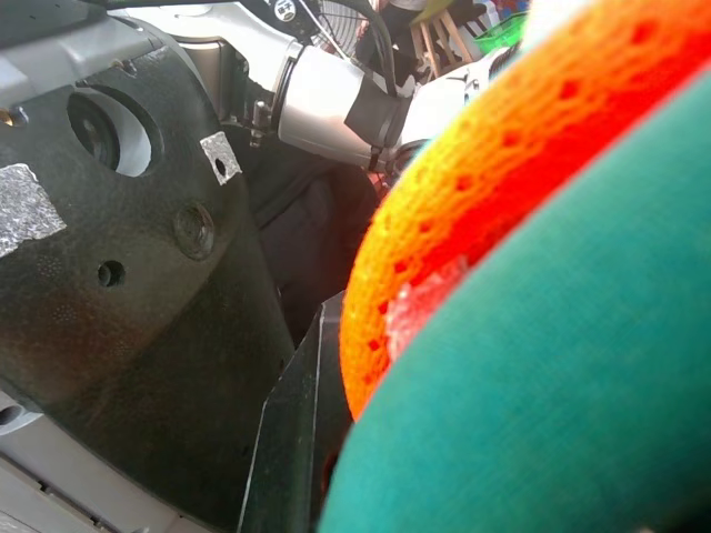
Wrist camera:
Input: Between the point at [218, 309] and the point at [279, 228], which is nearer the lens?
Output: The point at [218, 309].
Input: Would you say the point at [523, 112] is behind the point at [101, 109], depth-wise, from the camera's view? Return a boolean.
Output: False
Input: Tell me the distance between the camera and the point at [36, 202]. In cm, please.
Output: 14.8 centimeters.
Input: How far does the point at [100, 356] lie from the point of view of this shot? In cm, please.
Output: 16.4 centimeters.
Input: Give the 3D distance separating the point at [36, 202] and the point at [101, 109]. In cm, please.
Output: 6.1 centimeters.
Input: What's the depth of the point at [36, 268] in this frame? In cm, please.
Output: 14.5 centimeters.
Input: How far is the point at [218, 309] away from the point at [523, 112]? In cm, please.
Output: 20.1 centimeters.
Input: how far apart the point at [100, 356] and the point at [279, 228]
In cm, please.
Output: 44.8 centimeters.
